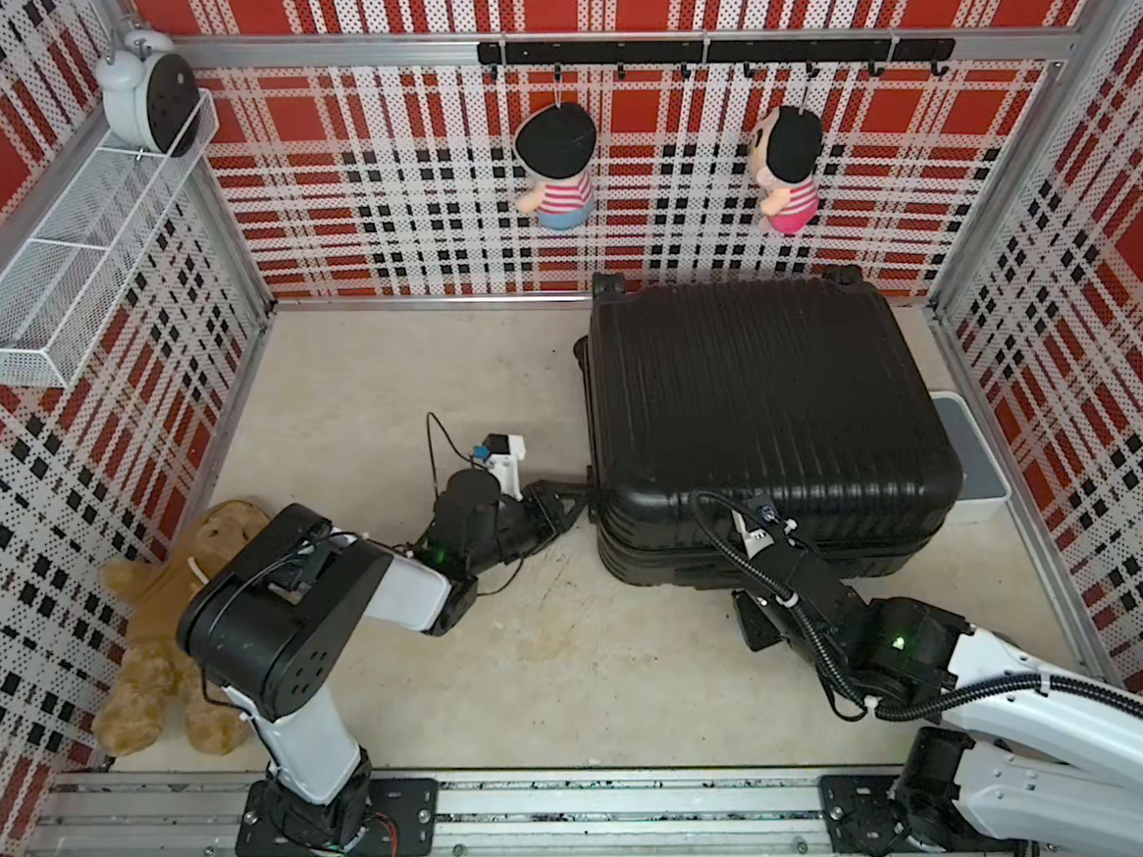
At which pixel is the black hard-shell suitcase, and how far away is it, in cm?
(757, 389), 86.3 cm
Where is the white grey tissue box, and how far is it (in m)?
(985, 488), 0.949 m
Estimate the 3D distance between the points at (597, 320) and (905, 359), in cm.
37.9
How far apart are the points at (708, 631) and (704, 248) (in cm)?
64.0
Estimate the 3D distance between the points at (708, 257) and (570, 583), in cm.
62.3
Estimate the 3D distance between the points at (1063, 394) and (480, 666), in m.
0.85
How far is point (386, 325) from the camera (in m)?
1.23
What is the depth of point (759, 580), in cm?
58.0
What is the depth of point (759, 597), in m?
0.60
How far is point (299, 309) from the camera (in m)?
1.28
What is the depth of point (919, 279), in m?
1.25
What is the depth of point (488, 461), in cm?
86.7
